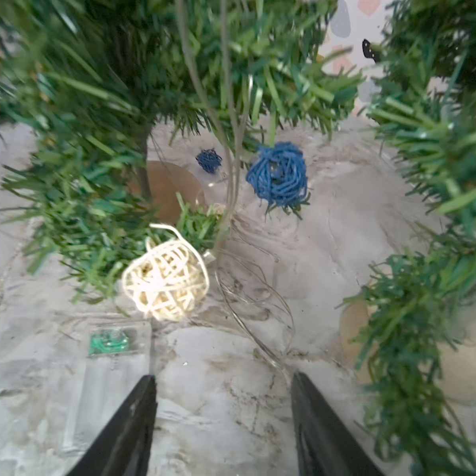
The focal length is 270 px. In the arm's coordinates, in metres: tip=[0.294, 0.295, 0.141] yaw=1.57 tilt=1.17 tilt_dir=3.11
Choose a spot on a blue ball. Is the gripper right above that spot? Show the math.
Blue ball: at (277, 175)
Spot straight below the gripper: (214, 433)
Gap right in the picture ~ 0.023 m
Gap up in the picture ~ 0.081 m
Picture right, in the arm's axes = (cos(yaw), sin(yaw)) = (cos(1.57), sin(1.57)) = (0.001, 1.000)
Picture up, in the arm's axes = (-sin(yaw), cos(yaw)) = (-1.000, 0.001)
Move = gap right * picture right + gap up * picture up = 0.023 * (0.001, 1.000) + 0.081 * (-1.000, 0.001) = (-0.081, 0.023) m
Target = tip + move = (0.294, 0.295) + (-0.081, 0.023) = (0.213, 0.318) m
Distance to move = sqrt((-0.081)**2 + 0.023**2) = 0.084 m
Lined up (within 0.02 m)? 0.084 >= 0.02, so no
